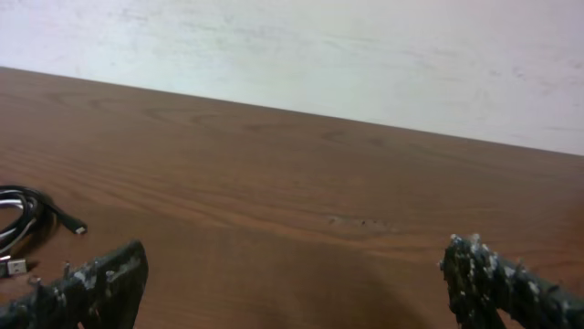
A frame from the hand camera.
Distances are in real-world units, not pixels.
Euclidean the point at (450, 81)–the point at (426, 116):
73 millimeters.
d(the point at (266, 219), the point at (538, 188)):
422 millimeters.
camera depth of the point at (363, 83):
555 millimeters.
